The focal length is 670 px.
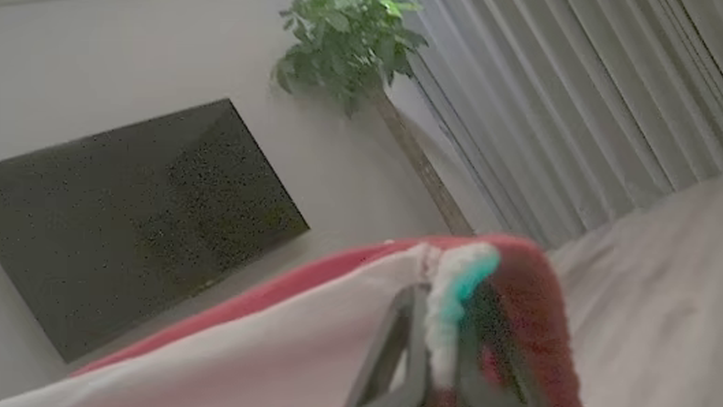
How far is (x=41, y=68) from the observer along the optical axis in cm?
276.8

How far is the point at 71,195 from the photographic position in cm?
253.3

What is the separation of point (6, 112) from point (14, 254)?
1.908 feet

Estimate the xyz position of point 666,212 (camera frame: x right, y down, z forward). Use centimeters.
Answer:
(155.5, 4.1, 329.1)

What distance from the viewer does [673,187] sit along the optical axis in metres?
3.575

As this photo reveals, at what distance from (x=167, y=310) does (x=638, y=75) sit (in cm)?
264.1

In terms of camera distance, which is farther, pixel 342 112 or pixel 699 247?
pixel 342 112

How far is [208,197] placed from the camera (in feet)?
9.497

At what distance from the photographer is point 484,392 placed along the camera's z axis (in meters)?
0.078

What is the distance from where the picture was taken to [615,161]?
373.6cm

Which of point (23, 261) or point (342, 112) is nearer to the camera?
point (23, 261)

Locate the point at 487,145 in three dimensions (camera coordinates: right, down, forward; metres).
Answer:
(0.794, -0.365, 4.212)

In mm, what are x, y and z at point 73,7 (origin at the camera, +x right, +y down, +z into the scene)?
(-1182, -806, 2984)

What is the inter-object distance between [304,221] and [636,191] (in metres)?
1.916

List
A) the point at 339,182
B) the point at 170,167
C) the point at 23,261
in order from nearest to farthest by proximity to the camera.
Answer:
the point at 23,261, the point at 170,167, the point at 339,182

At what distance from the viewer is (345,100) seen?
3804mm

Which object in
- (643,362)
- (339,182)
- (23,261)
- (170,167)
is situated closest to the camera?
(643,362)

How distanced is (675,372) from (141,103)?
2.349 m

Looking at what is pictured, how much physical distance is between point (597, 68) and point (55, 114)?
8.729 feet

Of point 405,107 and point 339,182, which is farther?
point 405,107

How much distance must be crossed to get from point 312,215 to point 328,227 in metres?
0.104

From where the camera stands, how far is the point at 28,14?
9.309 ft

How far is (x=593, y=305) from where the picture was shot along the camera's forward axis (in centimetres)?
255.1
